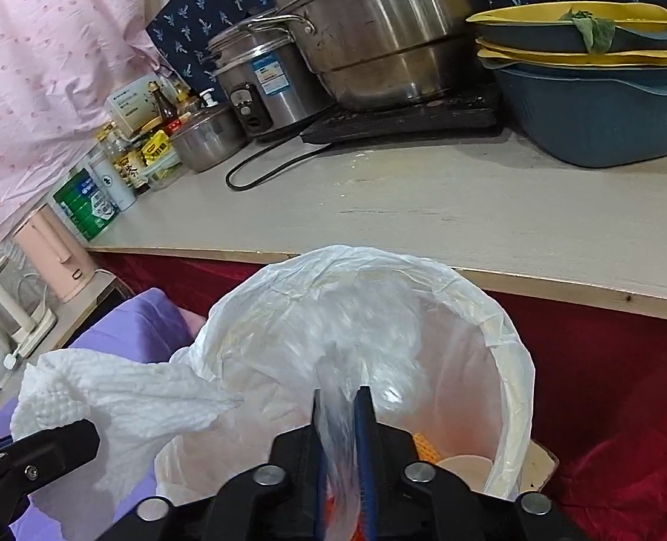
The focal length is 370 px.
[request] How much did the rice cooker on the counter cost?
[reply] Can't tell from the photo
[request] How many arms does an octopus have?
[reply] Eight
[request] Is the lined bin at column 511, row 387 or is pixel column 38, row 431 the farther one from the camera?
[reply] lined bin at column 511, row 387
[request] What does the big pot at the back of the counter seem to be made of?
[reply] Stainless steel, it seems
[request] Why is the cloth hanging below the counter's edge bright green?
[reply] The cloth hanging below the counter is actually dark red, not green.
